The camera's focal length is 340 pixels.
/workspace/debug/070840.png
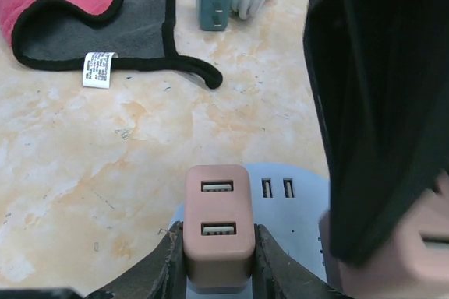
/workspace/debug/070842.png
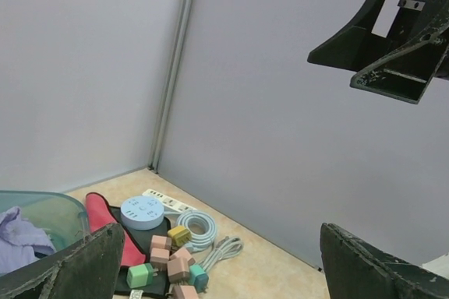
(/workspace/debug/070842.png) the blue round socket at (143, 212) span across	0.105m
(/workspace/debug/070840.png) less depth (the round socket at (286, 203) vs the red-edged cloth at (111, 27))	the round socket
